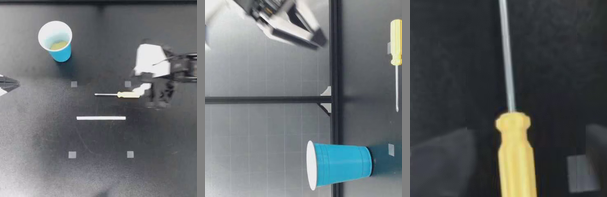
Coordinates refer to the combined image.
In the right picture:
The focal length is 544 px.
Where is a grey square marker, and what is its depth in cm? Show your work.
Position in the image: (581, 173)
Endpoints: (580, 154), (584, 192)
Span in the image = sqrt((584 - 580)^2 + (192 - 154)^2) = 38 px
True span: about 2.0 cm
Depth = focal length * true span / span in the image = 544 * 2.0 / 38 = 28.6 cm
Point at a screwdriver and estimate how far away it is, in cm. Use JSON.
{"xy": [514, 121], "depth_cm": 27.3}
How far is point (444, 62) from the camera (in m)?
0.282
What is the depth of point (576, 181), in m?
0.283
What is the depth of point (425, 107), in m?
0.279
